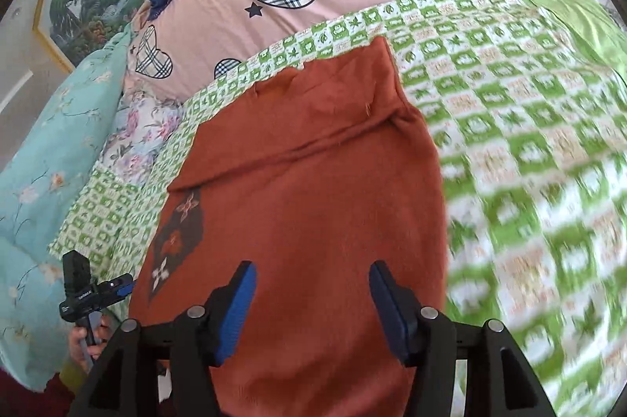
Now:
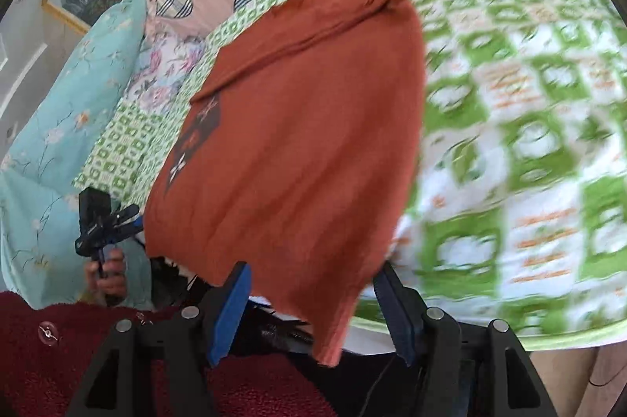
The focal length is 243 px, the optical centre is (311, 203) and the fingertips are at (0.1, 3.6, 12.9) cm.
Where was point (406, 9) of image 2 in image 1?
[419, 133]
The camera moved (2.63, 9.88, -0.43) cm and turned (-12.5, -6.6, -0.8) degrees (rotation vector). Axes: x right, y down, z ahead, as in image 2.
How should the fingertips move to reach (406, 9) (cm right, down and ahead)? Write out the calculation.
Match in image 1: (419, 133)
Lens distortion: too large to triangulate
Estimated depth: about 17.4 cm
Right of the camera: about 9.8 cm
Down from the camera: about -19.9 cm
From the fingertips = (right, down, depth) - fingertips = (9.8, -19.9, 17.4) - (0.1, 3.6, 12.9) = (9.7, -23.5, 4.5) cm
If I closed now, would that point be between the fingertips? no
